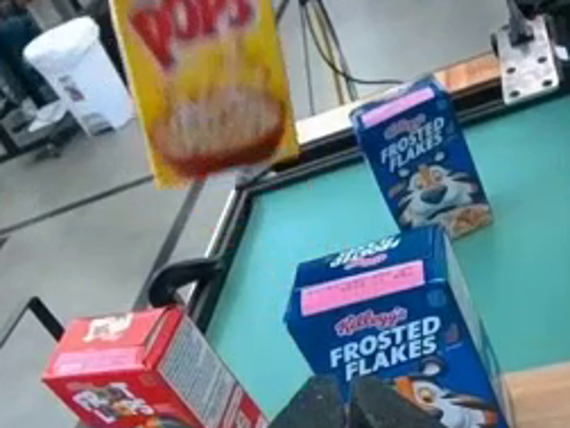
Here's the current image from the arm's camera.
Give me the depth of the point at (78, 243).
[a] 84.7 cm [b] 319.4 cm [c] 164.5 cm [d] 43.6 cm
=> [b]
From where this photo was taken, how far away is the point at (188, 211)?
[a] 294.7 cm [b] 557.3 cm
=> [a]
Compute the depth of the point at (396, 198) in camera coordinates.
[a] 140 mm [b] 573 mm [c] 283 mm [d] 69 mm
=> [b]
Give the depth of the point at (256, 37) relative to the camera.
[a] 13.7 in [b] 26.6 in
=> [a]
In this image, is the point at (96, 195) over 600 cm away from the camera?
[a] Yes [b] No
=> [b]
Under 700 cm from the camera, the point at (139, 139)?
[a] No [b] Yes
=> [b]
